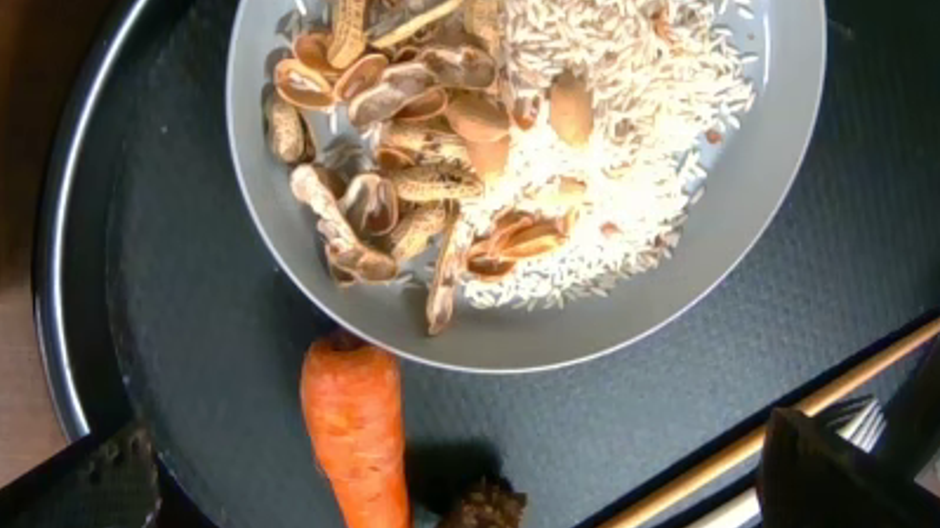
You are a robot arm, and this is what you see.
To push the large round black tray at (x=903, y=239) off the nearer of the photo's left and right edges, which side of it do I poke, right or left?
left
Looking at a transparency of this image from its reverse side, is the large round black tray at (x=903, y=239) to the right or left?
left
